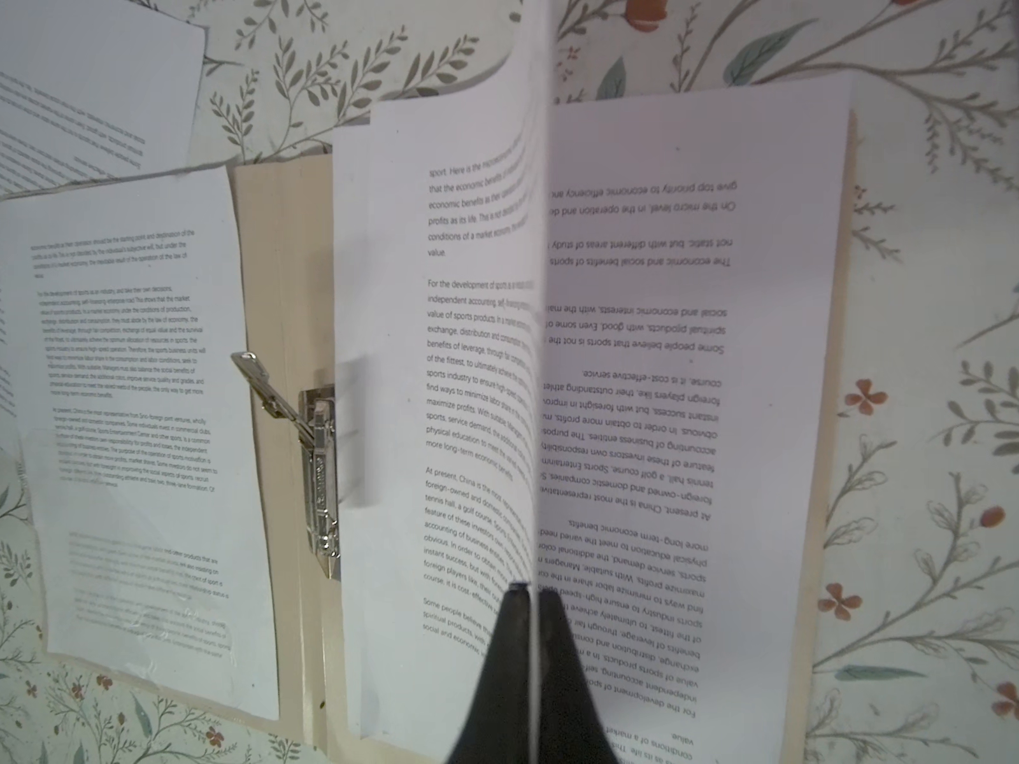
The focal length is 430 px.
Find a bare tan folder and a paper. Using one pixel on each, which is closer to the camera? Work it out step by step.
Bare tan folder: pixel (285, 192), depth ≈ 21.8 cm
Paper: pixel (123, 256), depth ≈ 25.5 cm
Depths: 21.8 < 25.5
Answer: bare tan folder
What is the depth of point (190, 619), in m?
0.270
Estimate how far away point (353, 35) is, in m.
0.201
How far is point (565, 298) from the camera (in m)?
0.183
